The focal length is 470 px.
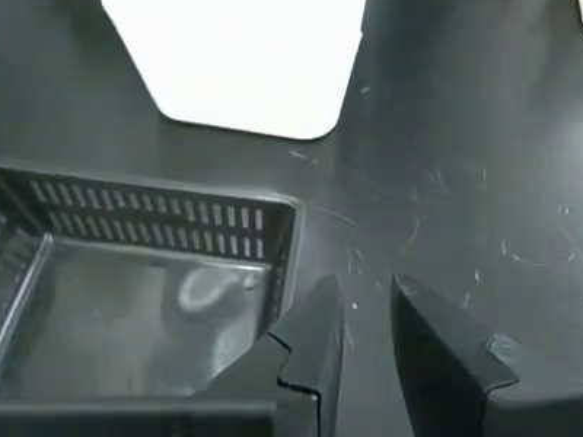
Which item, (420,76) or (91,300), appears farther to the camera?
(420,76)

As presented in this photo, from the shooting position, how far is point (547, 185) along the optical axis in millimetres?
300

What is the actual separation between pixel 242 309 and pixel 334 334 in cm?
18.8

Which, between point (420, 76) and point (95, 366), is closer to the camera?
point (95, 366)

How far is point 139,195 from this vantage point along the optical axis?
0.239 metres

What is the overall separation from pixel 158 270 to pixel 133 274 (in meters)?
0.013

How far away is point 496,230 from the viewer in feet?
0.929

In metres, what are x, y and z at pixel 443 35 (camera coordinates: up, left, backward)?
(0.148, -0.123, -0.374)

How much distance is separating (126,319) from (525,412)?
239 millimetres

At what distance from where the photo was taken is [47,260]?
27.5 cm

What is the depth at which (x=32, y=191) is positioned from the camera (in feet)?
0.789

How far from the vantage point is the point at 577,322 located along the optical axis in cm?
25.3

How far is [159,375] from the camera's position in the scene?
242 millimetres

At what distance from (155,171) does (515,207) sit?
0.754 feet

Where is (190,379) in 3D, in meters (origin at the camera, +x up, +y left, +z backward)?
(-0.081, 0.050, -0.241)

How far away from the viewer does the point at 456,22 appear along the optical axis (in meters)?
0.382

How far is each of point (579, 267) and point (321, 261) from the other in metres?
0.155

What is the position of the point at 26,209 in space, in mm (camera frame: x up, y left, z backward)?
(5, 134, -252)

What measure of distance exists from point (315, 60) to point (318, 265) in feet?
0.373

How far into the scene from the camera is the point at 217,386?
0.203 ft

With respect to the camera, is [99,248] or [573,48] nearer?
[99,248]
